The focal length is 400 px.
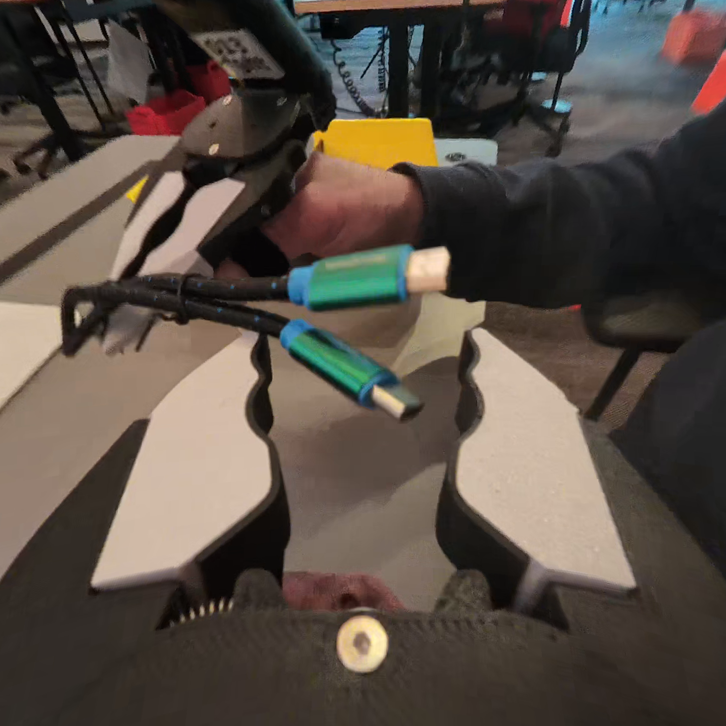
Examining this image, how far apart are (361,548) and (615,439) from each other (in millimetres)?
206

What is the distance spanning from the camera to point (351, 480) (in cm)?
28.9

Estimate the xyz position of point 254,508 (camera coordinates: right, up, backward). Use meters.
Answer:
(-0.019, -0.025, -0.069)

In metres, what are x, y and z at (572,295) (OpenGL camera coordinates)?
(0.158, 0.051, -0.303)

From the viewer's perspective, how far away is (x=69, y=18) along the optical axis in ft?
6.07

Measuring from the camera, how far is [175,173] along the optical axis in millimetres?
215

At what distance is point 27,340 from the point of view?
1.369ft

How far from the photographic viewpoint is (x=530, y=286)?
29.6 cm

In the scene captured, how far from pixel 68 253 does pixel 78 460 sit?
0.35 metres

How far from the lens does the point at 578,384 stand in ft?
3.88

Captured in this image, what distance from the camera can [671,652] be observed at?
51 millimetres

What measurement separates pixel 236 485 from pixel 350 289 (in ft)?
0.18

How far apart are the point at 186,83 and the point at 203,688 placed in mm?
3918

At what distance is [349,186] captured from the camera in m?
0.23

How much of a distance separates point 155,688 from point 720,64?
4.733 ft

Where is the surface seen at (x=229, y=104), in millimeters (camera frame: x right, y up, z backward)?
(-73, 141, -222)

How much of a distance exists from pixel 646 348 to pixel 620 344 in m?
0.02

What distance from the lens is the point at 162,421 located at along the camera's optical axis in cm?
8.8
